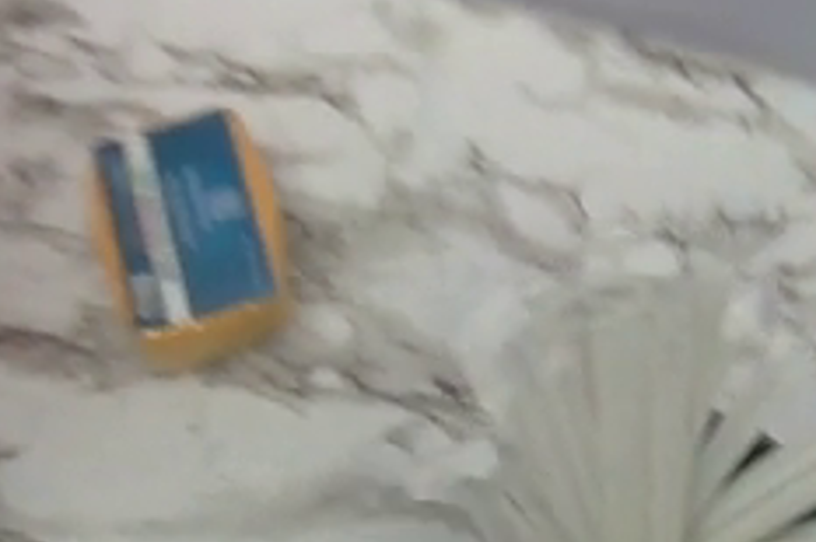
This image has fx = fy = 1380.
Prompt: Is the width of the small yellow-and-blue box located at column 187, row 218 shorter than 6cm? Answer yes or no.
Response: No

Prompt: Which way should someone move the small yellow-and-blue box located at column 187, row 218 so it appears centred left-to-right in the photo, with the camera unchanged?
Response: right

